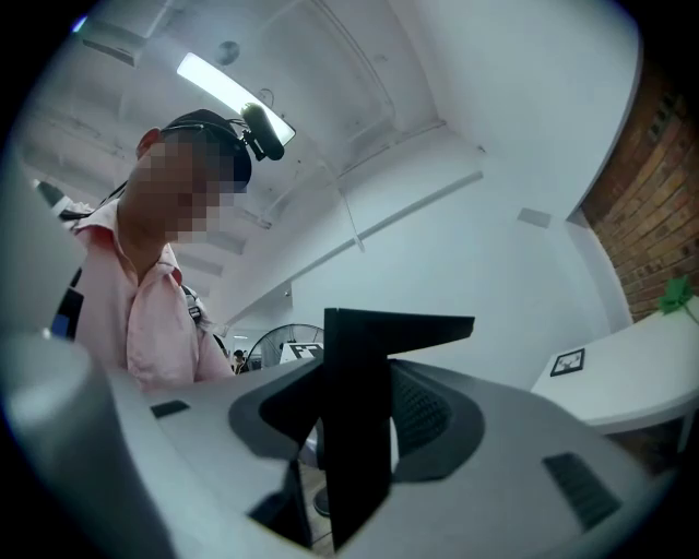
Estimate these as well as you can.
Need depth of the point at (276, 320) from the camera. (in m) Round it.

2.30 m

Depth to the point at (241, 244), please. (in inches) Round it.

120 in

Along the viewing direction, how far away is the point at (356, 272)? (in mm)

1464 mm

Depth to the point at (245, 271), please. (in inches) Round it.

108 in

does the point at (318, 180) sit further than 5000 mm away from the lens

No

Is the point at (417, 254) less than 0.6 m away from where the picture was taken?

No

